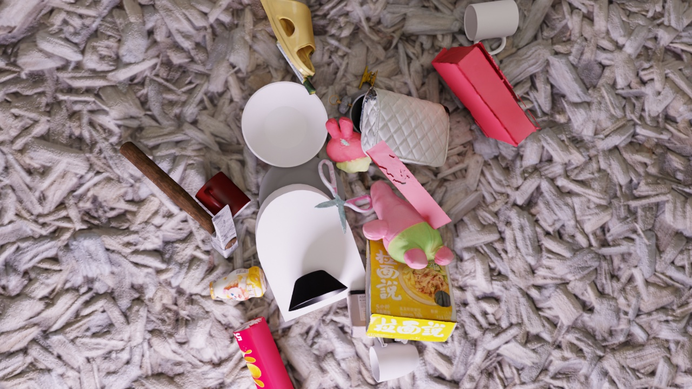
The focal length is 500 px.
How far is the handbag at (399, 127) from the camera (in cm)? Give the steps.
Edge pixels: (360, 118), (449, 140)
Real size across the line of sight ≈ 18.3 cm
Apparent size = √((449 - 360)² + (140 - 118)²) = 92 px
Distance = focal length × real size / apparent size = 500 × 18.3 / 92 = 99.5 cm
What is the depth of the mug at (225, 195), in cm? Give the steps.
Edge pixels: (205, 182), (238, 214)
Real size across the line of sight ≈ 8.8 cm
Apparent size = √((238 - 205)² + (214 - 182)²) = 46 px
Distance = focal length × real size / apparent size = 500 × 8.8 / 46 = 95.7 cm
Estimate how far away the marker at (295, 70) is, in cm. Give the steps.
Edge pixels: (276, 40), (312, 94)
Real size across the line of sight ≈ 13.2 cm
Apparent size = √((312 - 276)² + (94 - 40)²) = 65 px
Distance = focal length × real size / apparent size = 500 × 13.2 / 65 = 101.5 cm
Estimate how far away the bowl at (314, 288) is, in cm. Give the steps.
Edge pixels: (288, 310), (346, 286)
Real size across the line of sight ≈ 12.4 cm
Apparent size = √((346 - 288)² + (310 - 286)²) = 63 px
Distance = focal length × real size / apparent size = 500 × 12.4 / 63 = 98.4 cm
